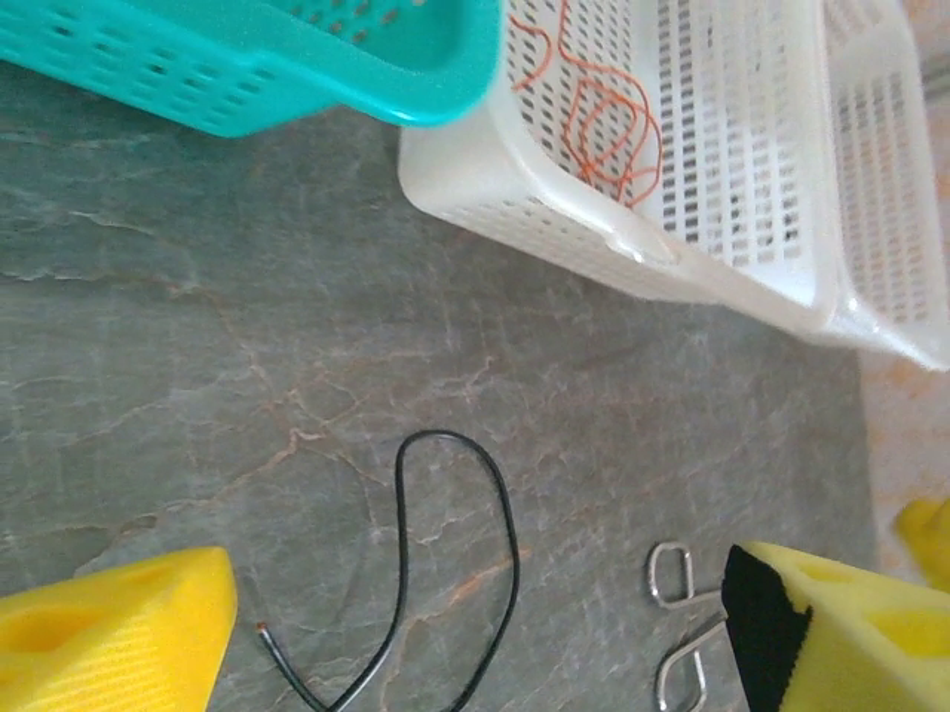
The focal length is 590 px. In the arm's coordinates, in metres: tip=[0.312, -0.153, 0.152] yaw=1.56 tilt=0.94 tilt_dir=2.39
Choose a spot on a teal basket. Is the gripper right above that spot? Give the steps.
Teal basket: pixel (235, 67)
Going straight down, the gripper lands at: (201, 520)
Gap right in the picture ≈ -0.032 m, after correcting for the viewing angle (in raw pixels, the point is right of the landing spot)
Gap up in the picture ≈ 0.096 m
Picture right, in the arm's axes = (cos(yaw), sin(yaw)) = (cos(1.56), sin(1.56)) = (0.011, 1.000)
Picture up, in the arm's axes = (-sin(yaw), cos(yaw)) = (-1.000, 0.011)
Move = gap right * picture right + gap up * picture up = -0.032 * (0.011, 1.000) + 0.096 * (-1.000, 0.011) = (-0.096, -0.031) m
New position = tip + move = (0.312, -0.153) + (-0.096, -0.031) = (0.216, -0.184) m
Distance to move = sqrt((-0.096)^2 + (-0.031)^2) = 0.101 m
Lined up (within 0.02 m)? 0.101 >= 0.02, so no
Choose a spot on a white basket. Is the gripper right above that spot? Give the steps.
White basket: pixel (787, 103)
Going straight down, the gripper lands at: (201, 520)
Gap right in the picture ≈ 0.290 m
Gap up in the picture ≈ 0.231 m
Picture right, in the arm's axes = (cos(yaw), sin(yaw)) = (cos(1.56), sin(1.56)) = (0.011, 1.000)
Picture up, in the arm's axes = (-sin(yaw), cos(yaw)) = (-1.000, 0.011)
Move = gap right * picture right + gap up * picture up = 0.290 * (0.011, 1.000) + 0.231 * (-1.000, 0.011) = (-0.228, 0.293) m
New position = tip + move = (0.312, -0.153) + (-0.228, 0.293) = (0.084, 0.140) m
Distance to move = sqrt((-0.228)^2 + 0.293^2) = 0.371 m
Lined up (within 0.02 m)? 0.371 >= 0.02, so no
